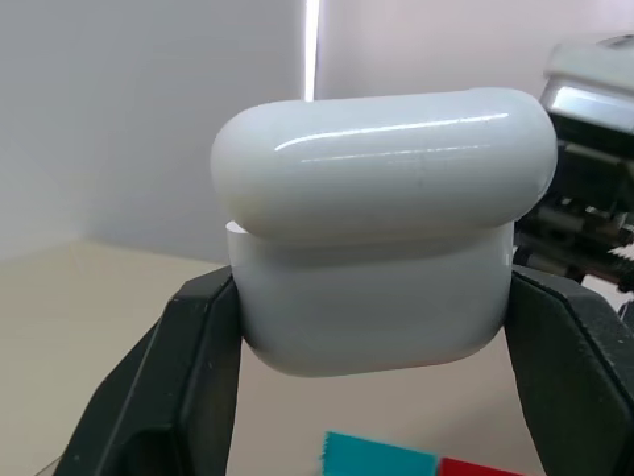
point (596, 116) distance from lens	177 mm.
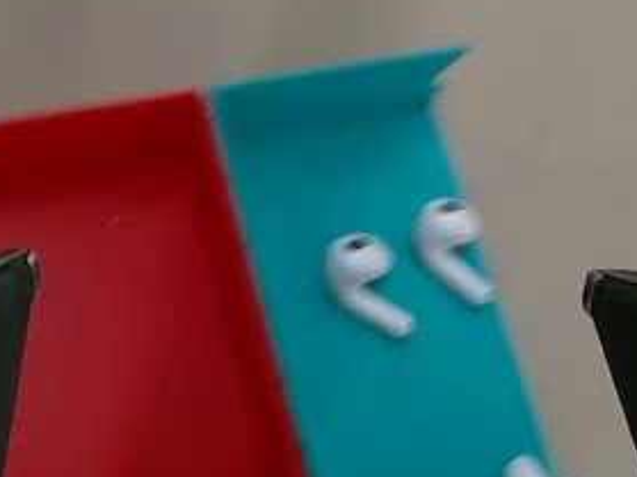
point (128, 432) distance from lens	206 mm.
